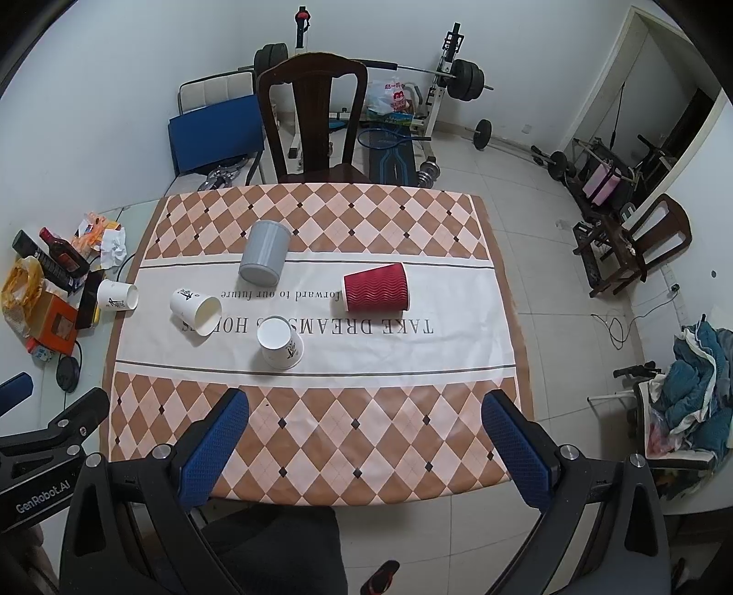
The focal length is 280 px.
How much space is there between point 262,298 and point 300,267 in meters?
0.098

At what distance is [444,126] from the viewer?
2.072 metres

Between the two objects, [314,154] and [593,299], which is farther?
[593,299]

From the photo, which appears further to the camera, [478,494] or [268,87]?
[478,494]

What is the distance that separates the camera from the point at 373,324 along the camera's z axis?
510 mm

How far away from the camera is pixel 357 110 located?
0.944 m

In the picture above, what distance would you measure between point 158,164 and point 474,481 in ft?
5.049

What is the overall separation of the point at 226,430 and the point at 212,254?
0.547 meters

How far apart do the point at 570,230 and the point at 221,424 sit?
2.523 metres

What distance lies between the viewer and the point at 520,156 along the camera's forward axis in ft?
7.116

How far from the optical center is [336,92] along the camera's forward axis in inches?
68.75

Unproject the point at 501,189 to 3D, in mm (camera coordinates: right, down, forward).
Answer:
(1059, -941, 1858)

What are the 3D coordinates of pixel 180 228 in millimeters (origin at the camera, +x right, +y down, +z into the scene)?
(-449, -200, 559)

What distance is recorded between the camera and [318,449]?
41.1cm

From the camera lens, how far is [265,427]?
416mm

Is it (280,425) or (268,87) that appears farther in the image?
(268,87)

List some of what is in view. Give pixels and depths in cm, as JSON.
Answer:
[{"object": "red ribbed cup", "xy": [376, 288], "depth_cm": 46.2}, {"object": "grey mug", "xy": [265, 254], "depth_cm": 46.1}, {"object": "white cup", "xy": [196, 311], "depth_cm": 41.2}]

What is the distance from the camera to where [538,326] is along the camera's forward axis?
1.379 m
